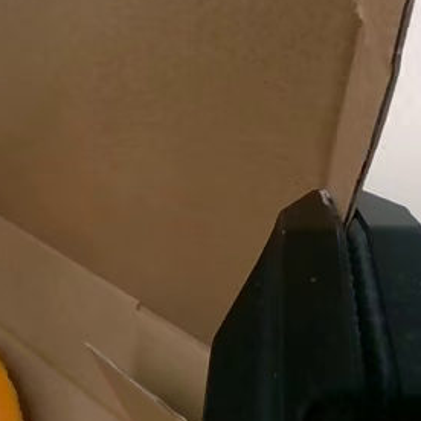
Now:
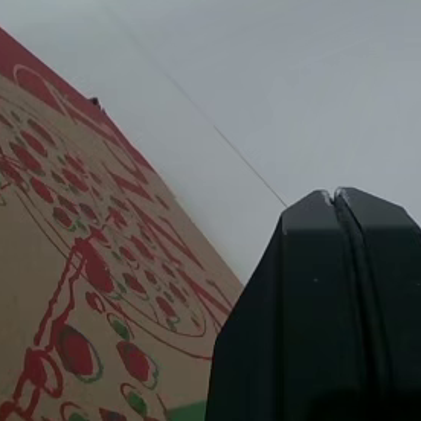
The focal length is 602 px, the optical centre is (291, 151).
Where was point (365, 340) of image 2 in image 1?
on the gripper
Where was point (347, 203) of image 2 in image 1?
on the gripper
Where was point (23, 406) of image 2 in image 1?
on the gripper
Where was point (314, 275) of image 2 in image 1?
on the gripper
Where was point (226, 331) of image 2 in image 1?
on the gripper
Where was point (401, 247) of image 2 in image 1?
on the gripper
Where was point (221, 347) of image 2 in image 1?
on the gripper
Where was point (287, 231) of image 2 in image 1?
on the gripper
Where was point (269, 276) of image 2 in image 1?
on the gripper
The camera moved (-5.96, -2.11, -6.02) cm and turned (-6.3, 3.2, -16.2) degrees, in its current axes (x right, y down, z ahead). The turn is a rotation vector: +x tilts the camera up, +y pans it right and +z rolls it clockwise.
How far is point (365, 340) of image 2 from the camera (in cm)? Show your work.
Match in image 1: it moves with the camera, so can't triangulate
Estimated depth ~ 6.3 cm
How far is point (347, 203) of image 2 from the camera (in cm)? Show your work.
Match in image 1: it moves with the camera, so can't triangulate
Estimated depth ~ 8.5 cm
